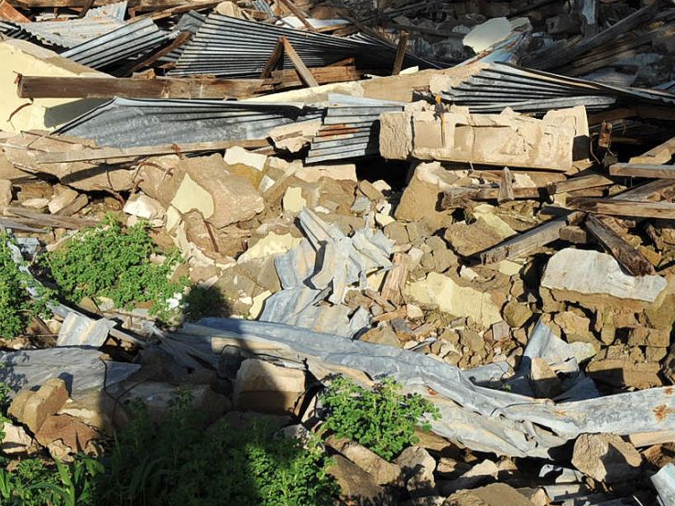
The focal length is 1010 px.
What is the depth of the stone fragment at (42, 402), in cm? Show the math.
Edge pixels: (17, 421), (63, 380)
True span: about 26.8 cm
Apparent span = sqrt((63 - 17)^2 + (421 - 380)^2) = 62 px
Depth = focal length * true span / apparent span = 1010 * 26.8 / 62 = 436.6 cm
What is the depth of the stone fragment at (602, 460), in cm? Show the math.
Edge pixels: (570, 459), (642, 459)
True span: about 30.3 cm
Apparent span = 642 - 570 = 72 px
Depth = focal length * true span / apparent span = 1010 * 30.3 / 72 = 425.0 cm
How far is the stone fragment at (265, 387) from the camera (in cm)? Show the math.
Edge pixels: (232, 387), (307, 387)
True span: about 33.3 cm
Apparent span = 307 - 232 = 75 px
Depth = focal length * true span / apparent span = 1010 * 33.3 / 75 = 448.4 cm
